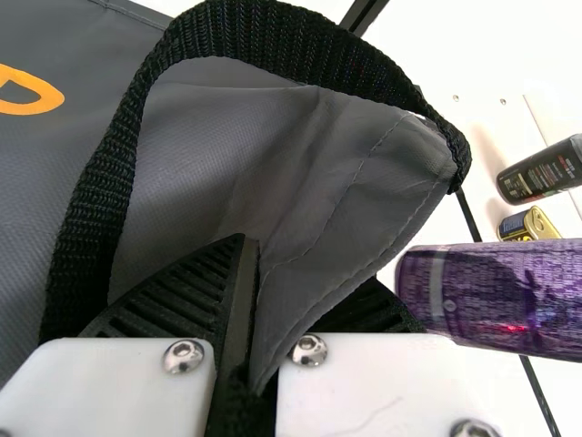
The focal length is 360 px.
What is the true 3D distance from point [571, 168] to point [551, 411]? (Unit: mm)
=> 309 millimetres.
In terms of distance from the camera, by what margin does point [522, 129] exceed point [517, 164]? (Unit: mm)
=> 106 millimetres.
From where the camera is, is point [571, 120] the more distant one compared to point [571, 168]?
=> Yes.
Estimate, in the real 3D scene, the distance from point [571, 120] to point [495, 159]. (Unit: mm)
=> 197 millimetres.
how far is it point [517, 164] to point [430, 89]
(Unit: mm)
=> 177 millimetres.
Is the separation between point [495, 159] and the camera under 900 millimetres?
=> Yes.
